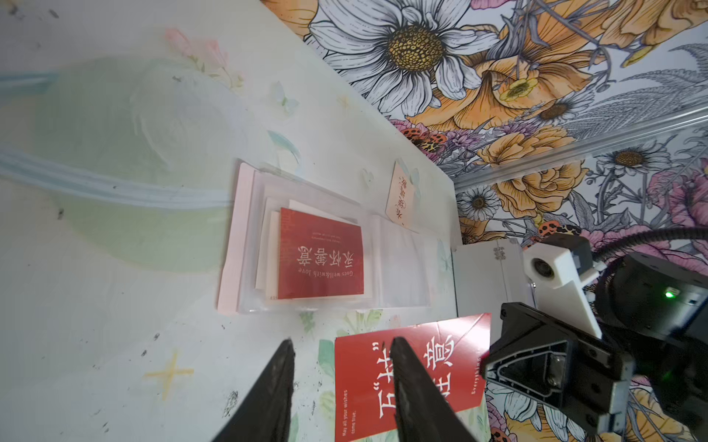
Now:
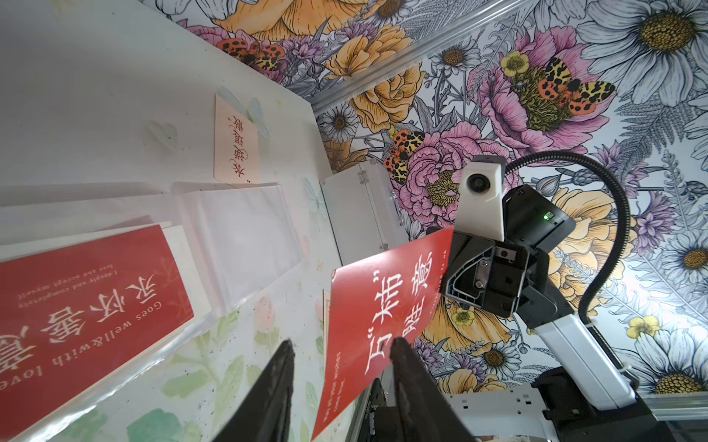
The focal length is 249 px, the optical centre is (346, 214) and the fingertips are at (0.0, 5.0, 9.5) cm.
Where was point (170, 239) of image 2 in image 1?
[363, 238]
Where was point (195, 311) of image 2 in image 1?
[364, 290]
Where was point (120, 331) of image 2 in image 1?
[335, 276]
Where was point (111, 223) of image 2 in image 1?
[342, 215]
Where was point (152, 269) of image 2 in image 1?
[353, 250]
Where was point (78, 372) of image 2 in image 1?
[318, 285]
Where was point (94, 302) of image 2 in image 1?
[331, 252]
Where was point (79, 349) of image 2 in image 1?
[322, 273]
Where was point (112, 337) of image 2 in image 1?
[332, 276]
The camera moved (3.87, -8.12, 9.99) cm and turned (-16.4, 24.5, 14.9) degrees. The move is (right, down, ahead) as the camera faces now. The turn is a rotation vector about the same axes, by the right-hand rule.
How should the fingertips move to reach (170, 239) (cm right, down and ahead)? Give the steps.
Same point in image 1: (363, 238)
Lens distortion: small
Corrected for the turn = (363, 238) rotated by (16.4, -24.5, -14.9) degrees = (249, 174)
Disparity in x = 249 - 170 = 79 px
Pixels from centre = 249 - 346 = -97 px
Depth = (focal length * move right - pixels from centre * move ahead) / disparity = (249 * 3.87 - (-97) * 9.99) / 79 = (963.63 - (-969.03)) / 79 = 1932.66 / 79 = 24.5 cm
Right of the camera = (x - centre x) * depth / focal length = (170 - 346) * 24.5 / 249 = -17.3 cm
Down from the camera = (y - centre y) * depth / focal length = (239 - 214) * 24.5 / 249 = 2.5 cm
Offset = (right, down, depth) - fingertips = (-17.3, 2.5, 24.5) - (0.0, 5.0, 9.5) = (-17.3, -2.5, 15.0) cm
Between the fingers? no
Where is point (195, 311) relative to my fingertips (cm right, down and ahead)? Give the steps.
Same point in image 1: (364, 290)
Lens distortion: small
Corrected for the turn = (364, 290) rotated by (16.4, -24.5, -14.9) degrees = (266, 225)
Disparity in y = 225 - 311 = -86 px
Pixels from centre = 225 - 214 = 11 px
Depth = (focal length * move down - pixels from centre * move ahead) / disparity = (249 * (-8.12) - 11 * 9.99) / (-86) = (-2021.88 - 109.89) / (-86) = -2131.77 / (-86) = 24.8 cm
Right of the camera ≈ -15.1 cm
Down from the camera ≈ 9.1 cm
Offset = (right, down, depth) - fingertips = (-15.1, 9.1, 24.8) - (0.0, 5.0, 9.5) = (-15.1, 4.1, 15.3) cm
Between the fingers? no
